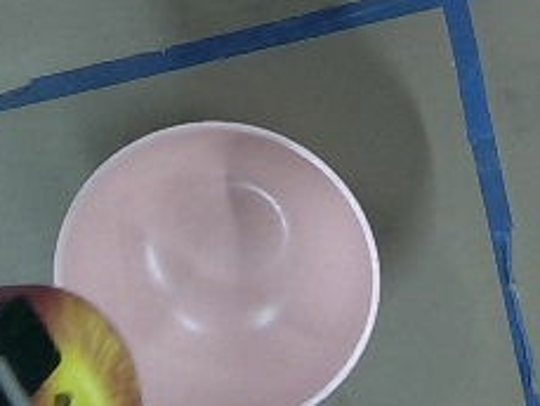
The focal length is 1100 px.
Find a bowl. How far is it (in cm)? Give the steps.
Pixel: (220, 246)
Edge pixels: (137, 141), (316, 402)
Apparent size = sqrt((316 - 137)**2 + (402 - 141)**2) = 316 px
Real size ~ 12.3 cm
Depth = focal length * real size / apparent size = 1100 * 12.3 / 316 = 42.8 cm
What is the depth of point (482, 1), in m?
0.436
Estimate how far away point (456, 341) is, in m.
0.462
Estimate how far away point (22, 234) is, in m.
0.457
